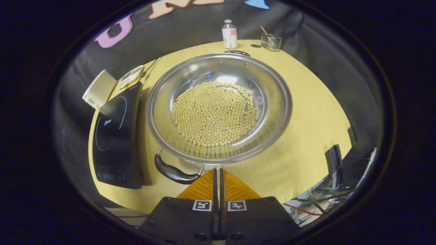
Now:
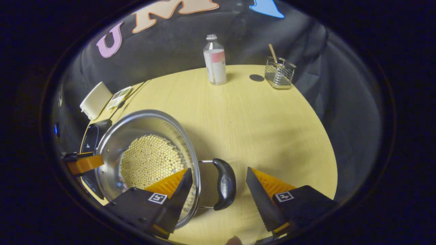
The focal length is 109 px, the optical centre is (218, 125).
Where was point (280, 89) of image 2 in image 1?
[274, 51]
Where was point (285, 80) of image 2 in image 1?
[276, 46]
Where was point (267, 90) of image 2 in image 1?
[265, 52]
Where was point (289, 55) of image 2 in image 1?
[273, 32]
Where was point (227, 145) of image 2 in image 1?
hidden
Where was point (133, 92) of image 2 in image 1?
[148, 67]
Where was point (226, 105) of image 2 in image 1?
hidden
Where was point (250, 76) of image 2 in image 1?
[251, 45]
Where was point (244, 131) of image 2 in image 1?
hidden
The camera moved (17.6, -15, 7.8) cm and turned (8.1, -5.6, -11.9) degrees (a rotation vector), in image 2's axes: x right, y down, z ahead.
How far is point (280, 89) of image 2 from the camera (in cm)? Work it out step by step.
Match in image 1: (274, 51)
Lens distortion: too large to triangulate
Depth by eye: about 30.7 cm
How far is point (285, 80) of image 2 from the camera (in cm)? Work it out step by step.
Match in image 1: (276, 46)
Lens distortion: too large to triangulate
Depth by eye: about 27.5 cm
